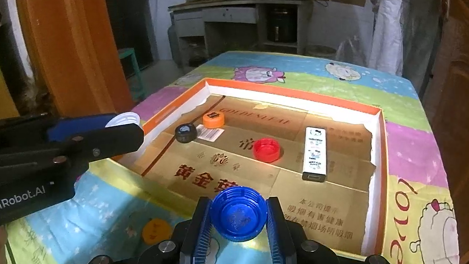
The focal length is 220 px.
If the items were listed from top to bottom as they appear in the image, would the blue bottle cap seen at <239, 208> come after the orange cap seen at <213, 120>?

yes

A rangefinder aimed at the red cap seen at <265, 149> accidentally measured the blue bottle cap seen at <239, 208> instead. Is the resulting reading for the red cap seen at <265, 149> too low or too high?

too low

